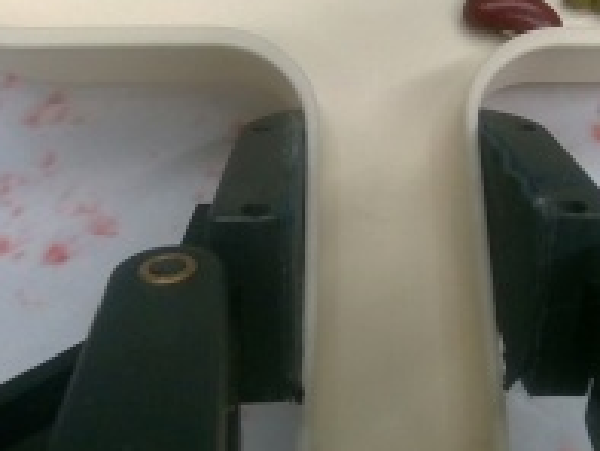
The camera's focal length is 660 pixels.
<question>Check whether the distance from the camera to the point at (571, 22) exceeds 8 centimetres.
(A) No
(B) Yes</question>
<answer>(B) Yes</answer>
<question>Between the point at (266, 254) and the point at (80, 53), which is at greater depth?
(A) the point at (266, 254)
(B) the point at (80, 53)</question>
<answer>(B) the point at (80, 53)</answer>
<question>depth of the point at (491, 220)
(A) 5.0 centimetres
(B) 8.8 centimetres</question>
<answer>(B) 8.8 centimetres</answer>
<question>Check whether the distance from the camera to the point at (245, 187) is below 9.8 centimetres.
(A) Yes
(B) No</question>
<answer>(A) Yes</answer>
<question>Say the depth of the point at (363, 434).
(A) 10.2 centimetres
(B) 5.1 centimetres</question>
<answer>(A) 10.2 centimetres</answer>
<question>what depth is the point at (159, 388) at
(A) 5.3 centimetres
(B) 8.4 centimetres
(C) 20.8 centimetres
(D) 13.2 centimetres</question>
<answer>(A) 5.3 centimetres</answer>
